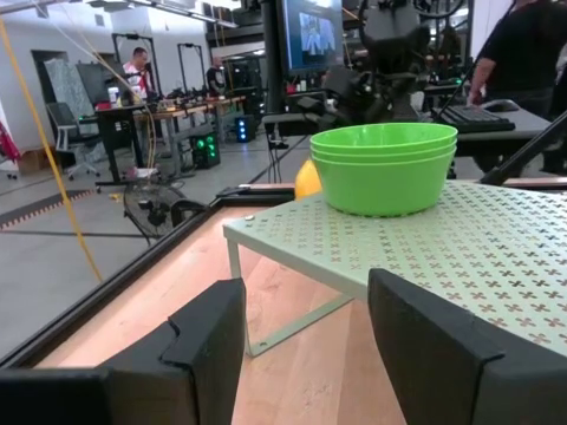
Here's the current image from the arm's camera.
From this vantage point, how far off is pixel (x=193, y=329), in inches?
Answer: Along the camera's viewing axis, pixel (x=193, y=329) is 2.8 inches out.
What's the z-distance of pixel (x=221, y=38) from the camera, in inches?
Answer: The camera is separated from pixel (x=221, y=38) by 205.8 inches.
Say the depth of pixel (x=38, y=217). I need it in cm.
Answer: The distance between the lens and pixel (x=38, y=217) is 356.4 centimeters.
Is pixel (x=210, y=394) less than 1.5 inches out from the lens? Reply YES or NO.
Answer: NO
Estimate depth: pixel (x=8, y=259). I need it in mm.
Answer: The camera sees pixel (x=8, y=259) at a depth of 2681 millimeters.
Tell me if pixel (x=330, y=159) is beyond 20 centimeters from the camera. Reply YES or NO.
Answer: YES
